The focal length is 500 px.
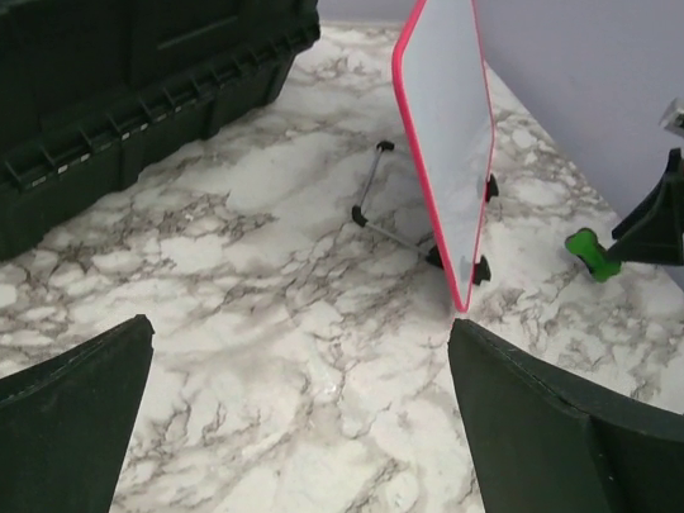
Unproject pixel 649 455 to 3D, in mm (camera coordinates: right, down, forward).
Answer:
(38, 24, 61)

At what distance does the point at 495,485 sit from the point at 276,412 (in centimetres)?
30.8

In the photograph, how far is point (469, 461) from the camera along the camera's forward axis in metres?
0.443

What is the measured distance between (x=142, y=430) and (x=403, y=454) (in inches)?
8.46

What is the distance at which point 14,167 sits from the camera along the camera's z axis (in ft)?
0.994

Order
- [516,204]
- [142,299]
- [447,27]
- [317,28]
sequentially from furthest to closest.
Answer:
[516,204] → [317,28] → [447,27] → [142,299]

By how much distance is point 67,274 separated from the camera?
0.396 meters

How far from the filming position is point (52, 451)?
92mm

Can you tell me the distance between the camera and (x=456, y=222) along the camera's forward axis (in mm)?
489

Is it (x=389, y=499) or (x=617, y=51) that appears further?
(x=617, y=51)

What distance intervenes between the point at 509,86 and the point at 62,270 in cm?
81.1

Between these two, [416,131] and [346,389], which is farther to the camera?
[346,389]

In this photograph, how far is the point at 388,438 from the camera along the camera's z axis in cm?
42.5

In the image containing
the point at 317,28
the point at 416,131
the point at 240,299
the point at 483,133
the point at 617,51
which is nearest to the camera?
the point at 416,131

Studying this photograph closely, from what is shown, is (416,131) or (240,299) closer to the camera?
(416,131)

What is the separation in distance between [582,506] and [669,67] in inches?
32.81

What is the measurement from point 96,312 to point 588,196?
28.17 inches

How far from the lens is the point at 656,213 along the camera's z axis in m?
0.556

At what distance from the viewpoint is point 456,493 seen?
0.421 metres

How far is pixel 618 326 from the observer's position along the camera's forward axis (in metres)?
0.634

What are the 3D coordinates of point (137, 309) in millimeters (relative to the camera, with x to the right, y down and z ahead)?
(-170, 44, 403)

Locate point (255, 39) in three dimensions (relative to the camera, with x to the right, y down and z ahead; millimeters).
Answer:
(-81, -202, 462)

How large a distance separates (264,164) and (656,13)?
0.605 meters
